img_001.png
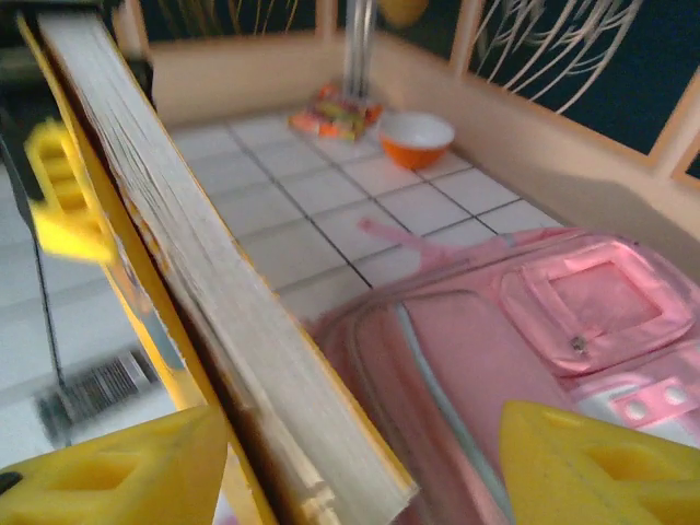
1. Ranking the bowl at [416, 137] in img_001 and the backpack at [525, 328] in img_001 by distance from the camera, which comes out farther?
The bowl, I'd say.
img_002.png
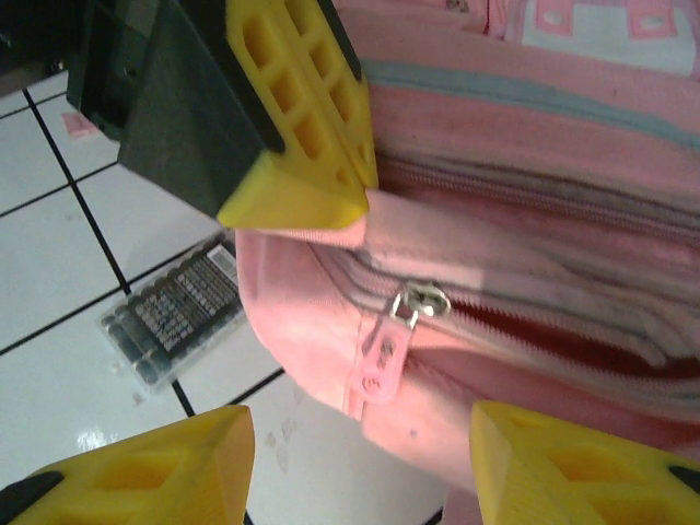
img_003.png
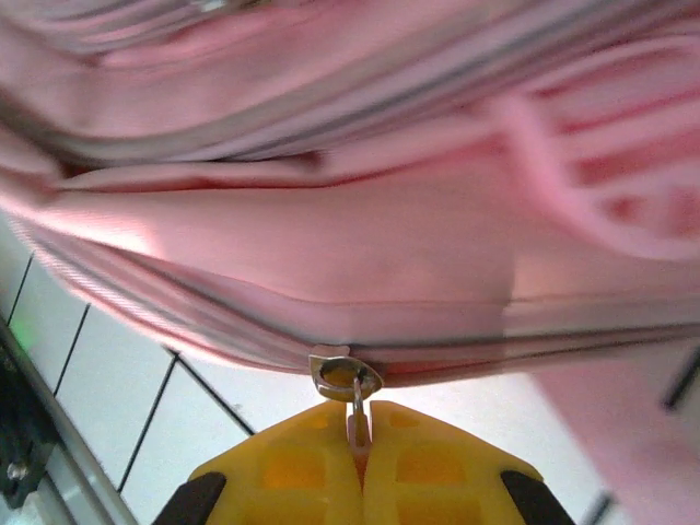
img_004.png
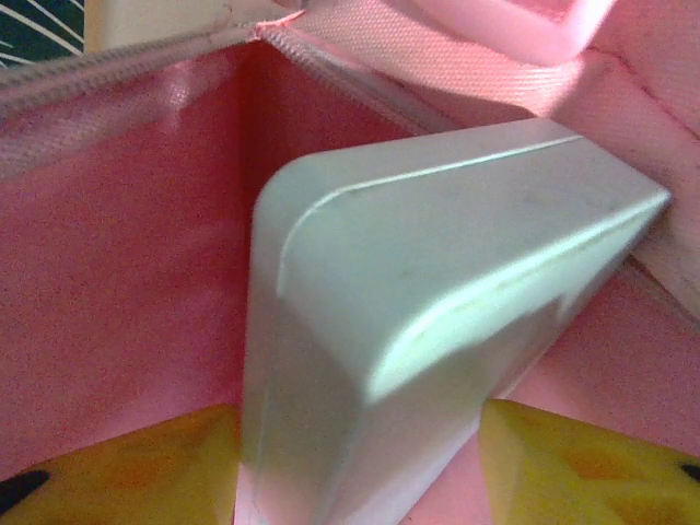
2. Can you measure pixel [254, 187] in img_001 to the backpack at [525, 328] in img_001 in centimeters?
Around 40.2 centimetres.
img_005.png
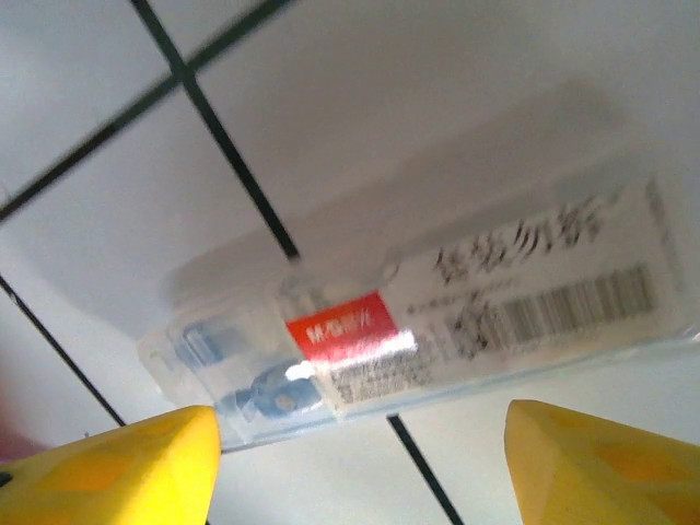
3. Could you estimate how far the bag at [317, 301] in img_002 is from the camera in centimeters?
It's about 14.8 centimetres away.
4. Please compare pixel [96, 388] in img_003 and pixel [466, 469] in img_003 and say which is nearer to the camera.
Pixel [466, 469] in img_003.
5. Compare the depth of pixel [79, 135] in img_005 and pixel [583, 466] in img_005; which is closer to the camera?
Pixel [583, 466] in img_005.
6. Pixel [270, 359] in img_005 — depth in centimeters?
12.5 centimetres or so.
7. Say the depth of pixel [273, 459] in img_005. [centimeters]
It's roughly 14.5 centimetres from the lens.
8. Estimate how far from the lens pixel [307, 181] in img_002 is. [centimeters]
Maybe 10.5 centimetres.
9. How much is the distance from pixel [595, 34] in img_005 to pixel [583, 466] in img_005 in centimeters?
That's roughly 7.2 centimetres.
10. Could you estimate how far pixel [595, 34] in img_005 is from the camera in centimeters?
7.5 centimetres, roughly.
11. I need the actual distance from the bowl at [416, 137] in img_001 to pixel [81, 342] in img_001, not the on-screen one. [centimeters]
Just about 53.8 centimetres.
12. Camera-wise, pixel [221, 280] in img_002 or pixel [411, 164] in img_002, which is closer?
Pixel [411, 164] in img_002, I think.
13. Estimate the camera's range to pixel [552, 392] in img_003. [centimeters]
It's about 14.5 centimetres away.
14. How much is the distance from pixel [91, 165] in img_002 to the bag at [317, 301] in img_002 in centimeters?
My estimate is 24.8 centimetres.
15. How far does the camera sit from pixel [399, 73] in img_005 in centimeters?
Around 8.6 centimetres.
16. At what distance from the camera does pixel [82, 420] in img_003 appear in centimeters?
Somewhere near 28.9 centimetres.
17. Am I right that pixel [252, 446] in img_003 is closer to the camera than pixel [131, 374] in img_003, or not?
Yep
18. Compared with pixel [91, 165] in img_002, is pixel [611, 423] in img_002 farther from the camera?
Nope
